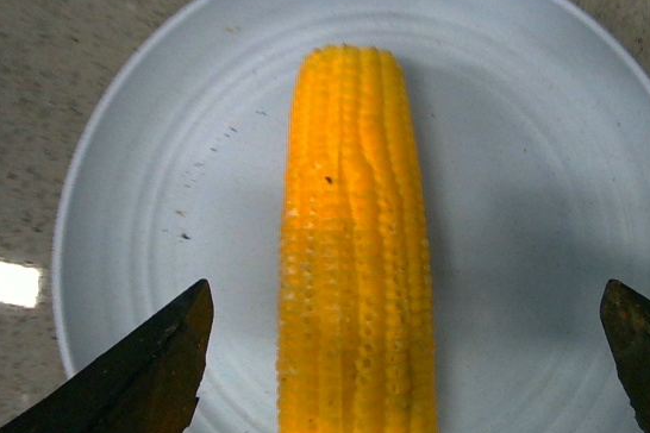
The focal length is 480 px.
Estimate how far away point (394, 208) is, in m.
0.138
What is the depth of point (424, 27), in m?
0.179
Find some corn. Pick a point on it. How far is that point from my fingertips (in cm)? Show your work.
Where the fingertips would meet: pixel (394, 291), depth ≈ 10.0 cm
Corn: pixel (355, 339), depth ≈ 13.1 cm
Forward = object depth - fingertip depth = 13.1 - 10.0 = 3.1 cm
Right of the fingertips ≈ -0.9 cm
Down from the fingertips ≈ 2.0 cm
Straight-line distance = √(forward² + right² + down²) = √(3.1² + (-0.9)² + 2.0²) = 3.8 cm
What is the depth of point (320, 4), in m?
0.177
